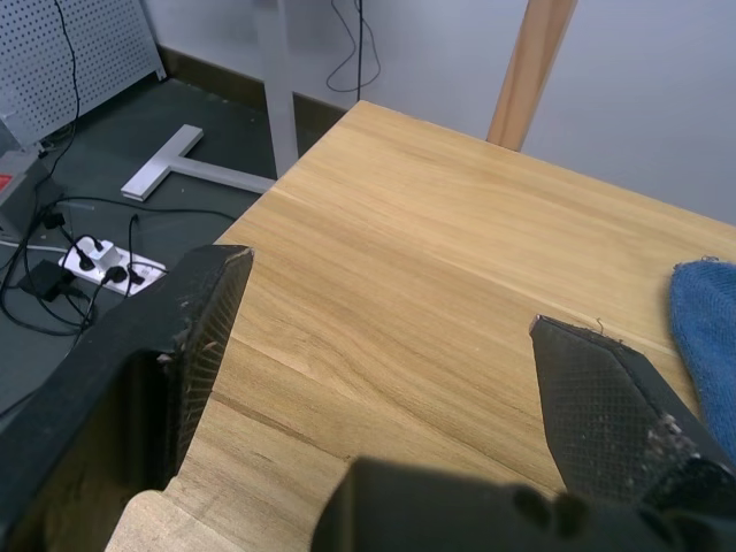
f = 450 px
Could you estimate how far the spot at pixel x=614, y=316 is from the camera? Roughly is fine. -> 21 centimeters
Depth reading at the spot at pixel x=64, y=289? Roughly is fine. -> 120 centimeters
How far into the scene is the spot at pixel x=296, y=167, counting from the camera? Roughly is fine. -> 33 centimeters
